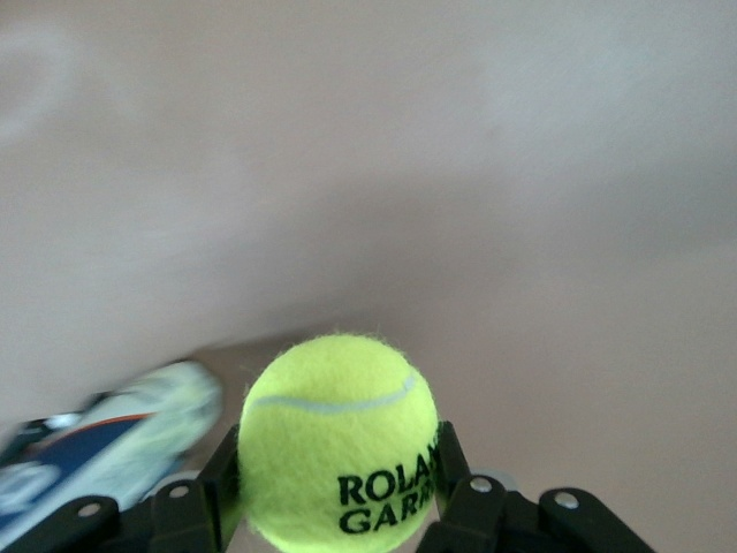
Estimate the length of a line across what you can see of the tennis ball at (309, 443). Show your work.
True size ≈ 5.7 cm
Endpoints: (238, 443), (435, 443)
Apparent size = 435 − 238 = 197 px
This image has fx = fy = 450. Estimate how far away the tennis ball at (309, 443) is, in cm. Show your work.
Distance = focal length × true size ÷ apparent size = 450 × 5.7 ÷ 197 = 13.0 cm
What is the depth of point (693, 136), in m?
0.31
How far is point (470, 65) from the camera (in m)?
0.33
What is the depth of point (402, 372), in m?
0.14
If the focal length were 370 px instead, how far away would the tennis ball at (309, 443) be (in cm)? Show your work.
Distance = focal length × true size ÷ apparent size = 370 × 5.7 ÷ 197 = 10.7 cm
